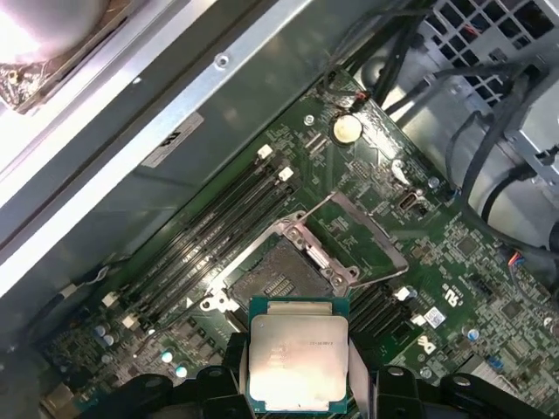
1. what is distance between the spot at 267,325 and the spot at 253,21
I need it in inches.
4.6 in.
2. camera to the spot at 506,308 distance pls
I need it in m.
0.254 m.
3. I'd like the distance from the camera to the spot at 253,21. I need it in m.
0.100 m.
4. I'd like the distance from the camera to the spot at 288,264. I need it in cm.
24.9 cm.
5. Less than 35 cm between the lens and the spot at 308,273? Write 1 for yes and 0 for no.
1
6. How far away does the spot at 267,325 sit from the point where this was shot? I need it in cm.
15.0 cm.
